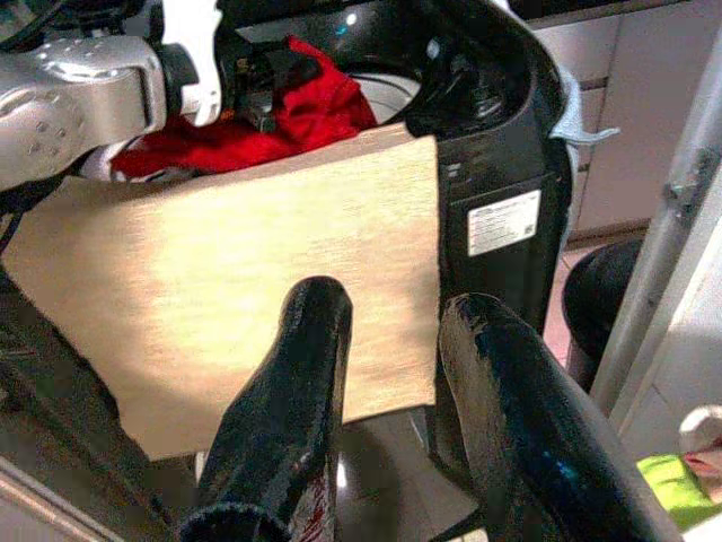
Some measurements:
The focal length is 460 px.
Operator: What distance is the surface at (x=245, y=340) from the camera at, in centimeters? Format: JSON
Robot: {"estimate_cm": 39.5}
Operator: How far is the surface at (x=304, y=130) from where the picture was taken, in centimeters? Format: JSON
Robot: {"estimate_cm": 37.9}
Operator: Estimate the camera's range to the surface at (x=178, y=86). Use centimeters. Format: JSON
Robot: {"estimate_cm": 30.1}
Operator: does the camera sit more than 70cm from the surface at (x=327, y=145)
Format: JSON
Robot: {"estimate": false}
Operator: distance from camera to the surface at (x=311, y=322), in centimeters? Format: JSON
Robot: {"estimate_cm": 7.8}
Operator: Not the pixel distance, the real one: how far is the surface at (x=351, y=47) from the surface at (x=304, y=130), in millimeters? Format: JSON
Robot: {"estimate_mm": 278}
